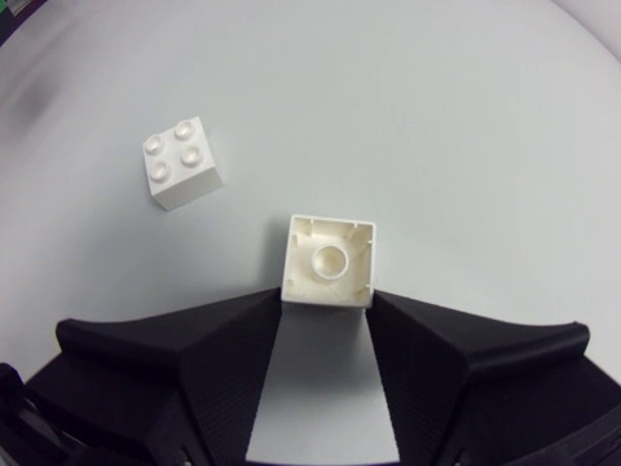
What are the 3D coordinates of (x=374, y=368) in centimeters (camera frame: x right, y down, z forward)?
(2.6, 5.6, 11.1)

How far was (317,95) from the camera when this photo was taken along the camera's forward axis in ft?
0.493

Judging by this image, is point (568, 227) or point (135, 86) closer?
point (568, 227)

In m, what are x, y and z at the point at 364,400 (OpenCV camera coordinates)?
(0.021, 0.070, 0.107)

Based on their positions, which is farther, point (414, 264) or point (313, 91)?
point (313, 91)

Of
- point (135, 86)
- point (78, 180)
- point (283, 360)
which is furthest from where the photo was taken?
point (135, 86)

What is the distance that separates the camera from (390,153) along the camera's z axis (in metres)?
0.140

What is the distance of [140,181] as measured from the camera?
134 millimetres

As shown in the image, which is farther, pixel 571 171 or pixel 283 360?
pixel 571 171

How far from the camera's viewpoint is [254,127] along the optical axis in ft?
0.470

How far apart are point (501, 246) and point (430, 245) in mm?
42

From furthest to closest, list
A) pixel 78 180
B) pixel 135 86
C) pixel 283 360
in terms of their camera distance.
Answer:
pixel 135 86 → pixel 78 180 → pixel 283 360

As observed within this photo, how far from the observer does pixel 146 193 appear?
0.434 feet

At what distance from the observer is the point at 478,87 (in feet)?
0.518

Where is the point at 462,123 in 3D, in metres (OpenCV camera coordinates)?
(0.089, -0.064, 0.148)

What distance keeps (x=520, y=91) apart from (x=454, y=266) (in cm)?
15.6

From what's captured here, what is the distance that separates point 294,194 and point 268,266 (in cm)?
3.4

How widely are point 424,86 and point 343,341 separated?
5.95 inches

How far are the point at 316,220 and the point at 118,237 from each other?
101 millimetres

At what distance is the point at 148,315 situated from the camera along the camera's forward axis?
116 millimetres

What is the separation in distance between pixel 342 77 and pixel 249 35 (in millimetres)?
77

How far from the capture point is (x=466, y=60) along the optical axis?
166 millimetres

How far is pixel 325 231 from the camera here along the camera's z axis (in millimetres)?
104
